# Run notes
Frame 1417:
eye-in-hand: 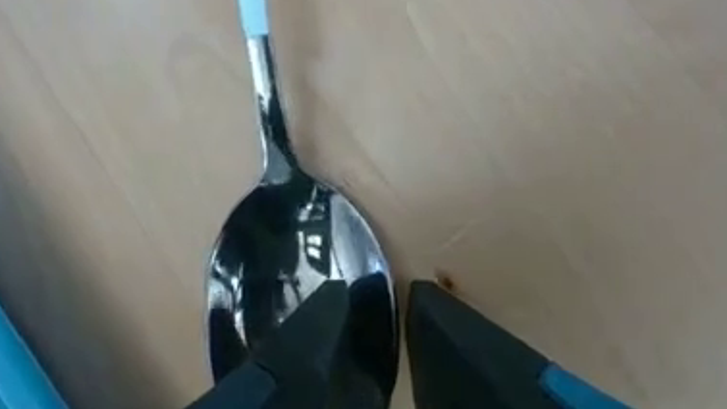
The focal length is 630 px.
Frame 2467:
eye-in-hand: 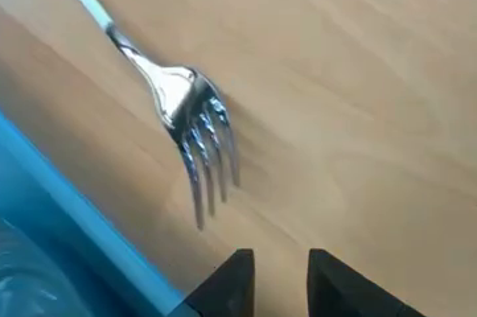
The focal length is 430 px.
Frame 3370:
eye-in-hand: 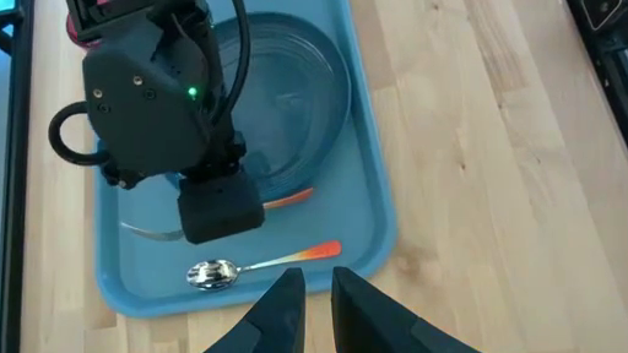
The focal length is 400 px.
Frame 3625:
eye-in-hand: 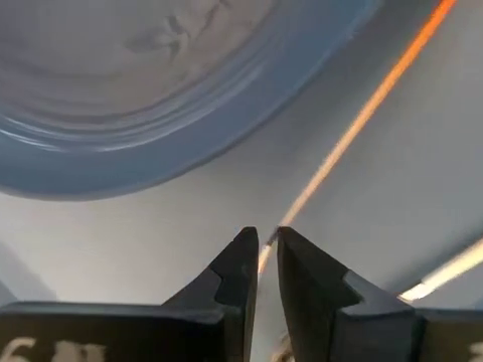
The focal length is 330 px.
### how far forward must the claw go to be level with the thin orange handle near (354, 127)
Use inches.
0.3 inches

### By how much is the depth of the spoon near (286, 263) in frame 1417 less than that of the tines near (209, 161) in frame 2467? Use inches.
1.8 inches

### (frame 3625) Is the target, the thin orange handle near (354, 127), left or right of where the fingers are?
right

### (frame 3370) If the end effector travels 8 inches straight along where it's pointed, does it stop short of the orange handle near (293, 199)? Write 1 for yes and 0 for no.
1

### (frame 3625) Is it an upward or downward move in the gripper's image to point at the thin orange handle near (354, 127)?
up

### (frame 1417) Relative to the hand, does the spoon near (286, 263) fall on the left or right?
left

